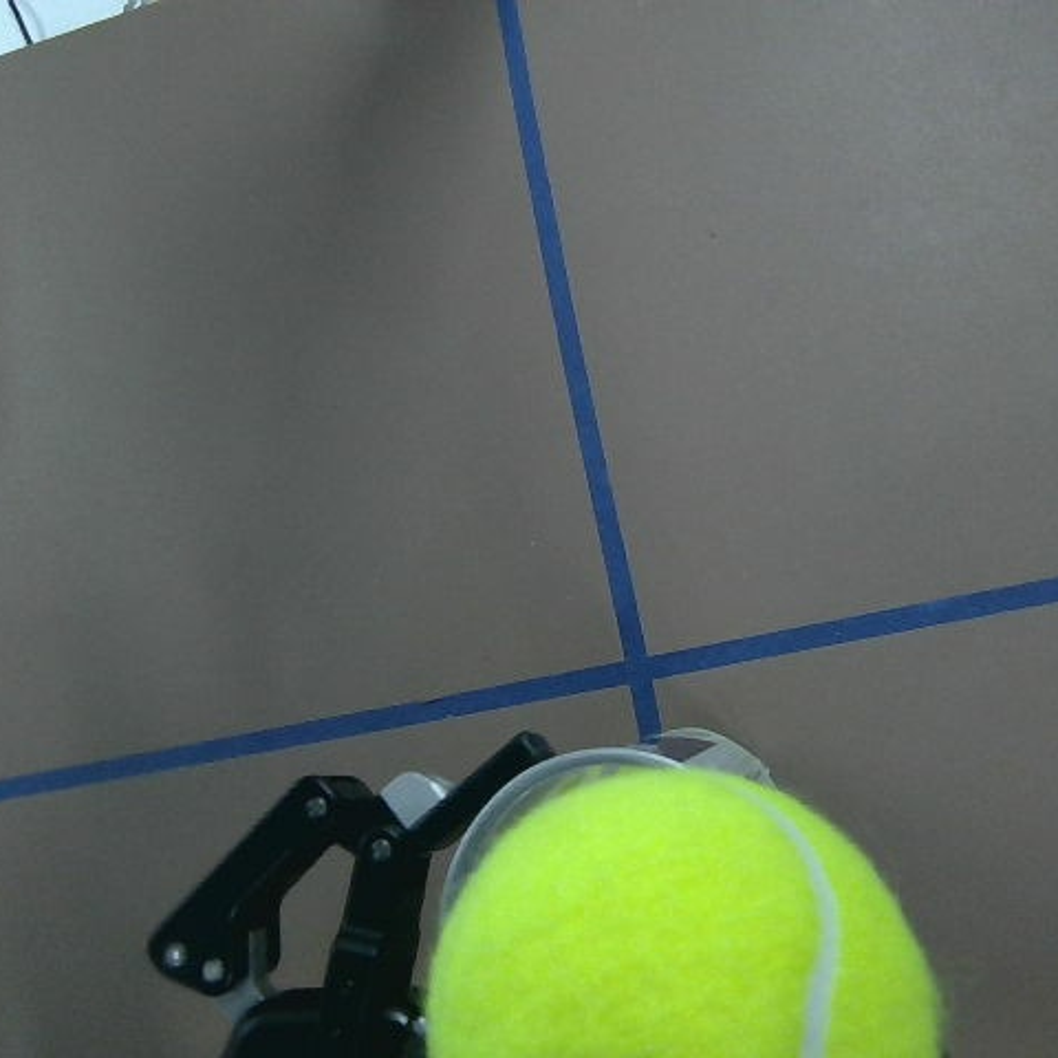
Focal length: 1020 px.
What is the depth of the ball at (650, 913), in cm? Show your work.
Real span ≈ 6.5 cm
Endpoints: (448, 913), (902, 913)
Span in pixels = 902 - 448 = 454 px
Depth = focal length * real span / span in pixels = 1020 * 6.5 / 454 = 14.6 cm
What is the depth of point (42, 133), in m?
0.55
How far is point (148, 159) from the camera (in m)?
0.53
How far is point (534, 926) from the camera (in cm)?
14.4
